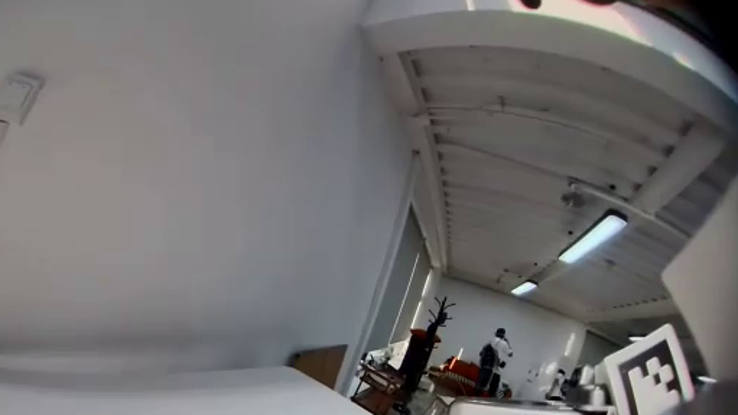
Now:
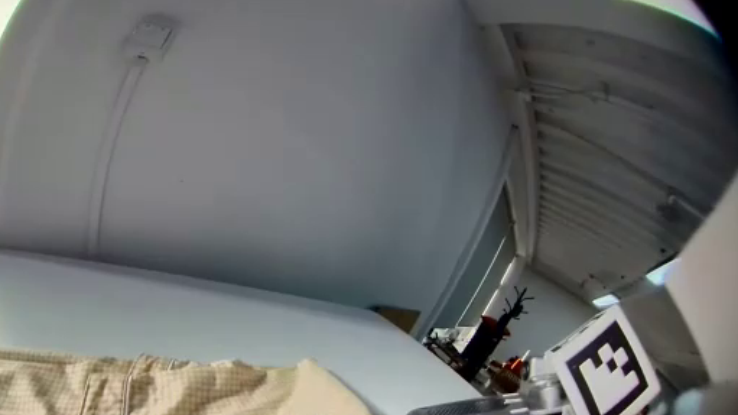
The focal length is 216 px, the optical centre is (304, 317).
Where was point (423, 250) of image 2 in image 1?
[337, 286]
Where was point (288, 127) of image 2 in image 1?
[158, 181]
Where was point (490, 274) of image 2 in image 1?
[410, 290]
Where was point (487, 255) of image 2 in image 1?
[404, 273]
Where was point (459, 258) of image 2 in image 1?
[376, 284]
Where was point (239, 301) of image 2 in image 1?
[114, 396]
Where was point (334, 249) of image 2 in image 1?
[233, 306]
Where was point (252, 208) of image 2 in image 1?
[125, 279]
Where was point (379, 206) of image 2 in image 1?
[278, 251]
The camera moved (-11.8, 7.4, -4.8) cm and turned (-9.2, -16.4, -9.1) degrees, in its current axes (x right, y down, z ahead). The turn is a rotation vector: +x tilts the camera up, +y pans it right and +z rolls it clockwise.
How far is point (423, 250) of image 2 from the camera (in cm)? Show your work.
Same point in image 1: (337, 286)
Lens distortion: too large to triangulate
Estimated depth ≈ 106.3 cm
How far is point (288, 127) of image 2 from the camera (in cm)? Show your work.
Same point in image 1: (158, 181)
Lens distortion: too large to triangulate
Estimated depth ≈ 45.6 cm
